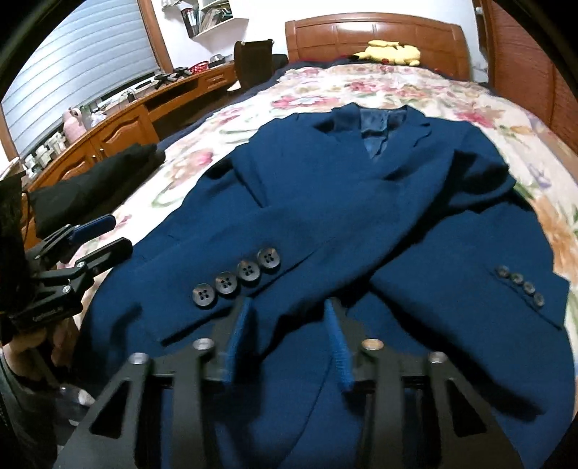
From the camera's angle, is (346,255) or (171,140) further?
(171,140)

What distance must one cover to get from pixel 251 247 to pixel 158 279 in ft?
0.249

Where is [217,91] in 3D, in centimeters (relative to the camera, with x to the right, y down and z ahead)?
(-54.2, -118.8, 136.9)

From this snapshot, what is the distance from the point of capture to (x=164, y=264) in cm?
15.1

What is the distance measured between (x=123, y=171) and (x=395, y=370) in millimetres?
511

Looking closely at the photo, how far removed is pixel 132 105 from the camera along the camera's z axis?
2.618ft

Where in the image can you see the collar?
(374, 126)

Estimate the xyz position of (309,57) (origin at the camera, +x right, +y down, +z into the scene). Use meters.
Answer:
(0.168, -1.454, 1.281)

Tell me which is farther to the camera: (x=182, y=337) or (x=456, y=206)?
(x=456, y=206)

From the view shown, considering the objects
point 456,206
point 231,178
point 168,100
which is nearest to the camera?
point 456,206

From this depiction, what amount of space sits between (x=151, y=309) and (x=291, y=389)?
0.360 ft

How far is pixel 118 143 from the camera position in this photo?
79.3 centimetres

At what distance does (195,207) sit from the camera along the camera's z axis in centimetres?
24.5

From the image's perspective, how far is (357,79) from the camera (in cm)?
84.2

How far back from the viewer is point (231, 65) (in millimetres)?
1349

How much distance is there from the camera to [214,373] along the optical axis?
66 mm

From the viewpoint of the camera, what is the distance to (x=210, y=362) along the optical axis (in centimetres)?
7.2

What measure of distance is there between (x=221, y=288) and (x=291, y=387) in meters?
0.076
